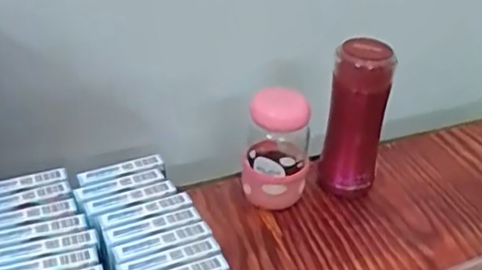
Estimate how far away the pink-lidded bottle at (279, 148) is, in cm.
70.2
